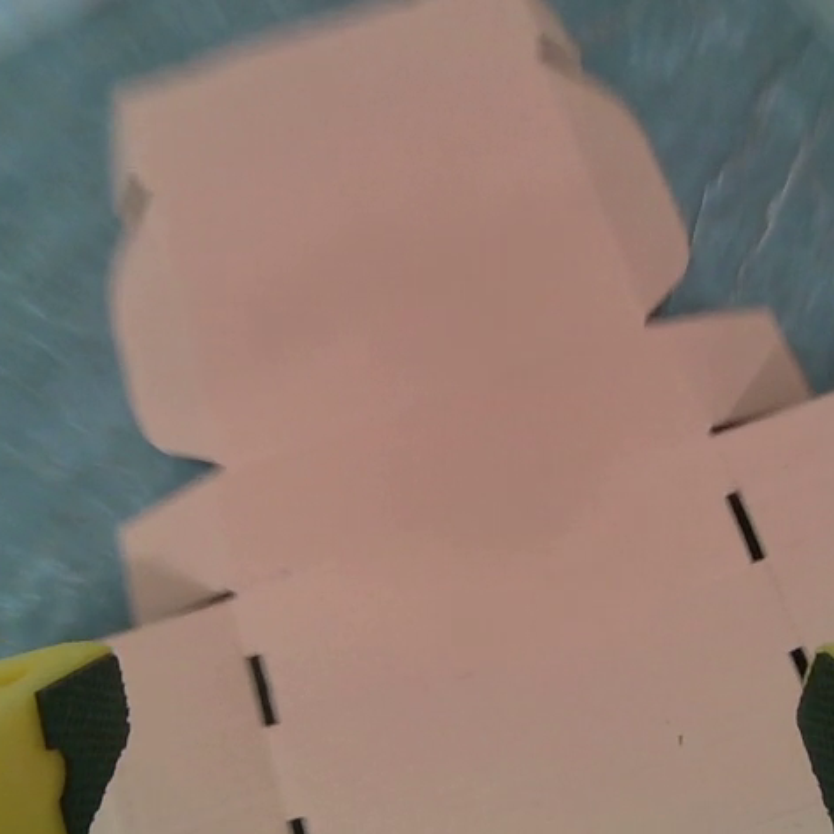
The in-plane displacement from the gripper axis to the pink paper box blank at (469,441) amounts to 0.3 cm right and 2.5 cm down.
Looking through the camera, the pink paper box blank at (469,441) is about 20.8 cm away.
